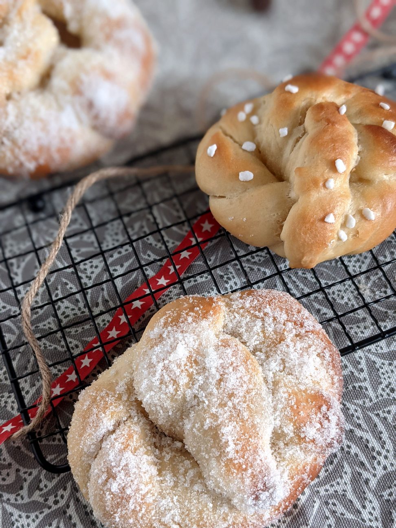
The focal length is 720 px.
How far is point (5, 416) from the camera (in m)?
0.32
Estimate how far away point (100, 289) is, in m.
0.34
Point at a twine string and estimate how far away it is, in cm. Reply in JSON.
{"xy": [49, 262], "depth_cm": 32.2}
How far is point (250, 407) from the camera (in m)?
0.28
